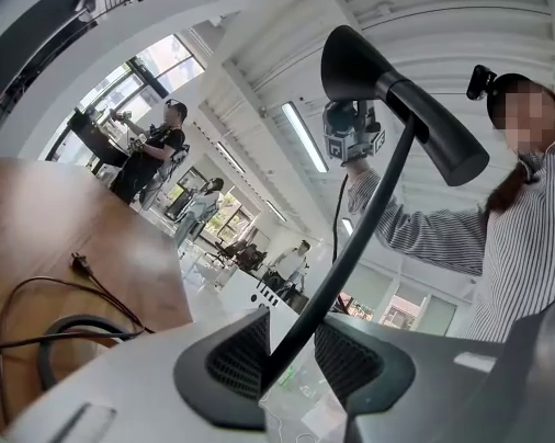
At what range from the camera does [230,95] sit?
2.802m

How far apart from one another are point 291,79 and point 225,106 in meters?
2.001

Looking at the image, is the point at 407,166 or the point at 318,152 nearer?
the point at 407,166

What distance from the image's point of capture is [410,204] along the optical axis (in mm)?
2172

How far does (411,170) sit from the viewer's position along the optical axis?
68.52 inches

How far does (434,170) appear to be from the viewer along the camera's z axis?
1.480 m

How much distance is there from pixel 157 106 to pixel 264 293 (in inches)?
232.96

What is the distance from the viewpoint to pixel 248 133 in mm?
3573

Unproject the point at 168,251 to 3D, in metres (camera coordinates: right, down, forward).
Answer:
(-0.454, 0.120, 0.621)

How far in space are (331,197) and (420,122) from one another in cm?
372.2

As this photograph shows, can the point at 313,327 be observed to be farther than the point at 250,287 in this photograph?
No

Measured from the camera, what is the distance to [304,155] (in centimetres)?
307.8

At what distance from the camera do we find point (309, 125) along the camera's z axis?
7.812ft

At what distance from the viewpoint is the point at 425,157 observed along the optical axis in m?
1.472

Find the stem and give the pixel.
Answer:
[363,226]

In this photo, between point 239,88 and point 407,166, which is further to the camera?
point 239,88

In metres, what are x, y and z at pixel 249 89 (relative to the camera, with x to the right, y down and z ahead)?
(-0.493, -2.186, 2.349)

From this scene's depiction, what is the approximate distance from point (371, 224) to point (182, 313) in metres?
0.435
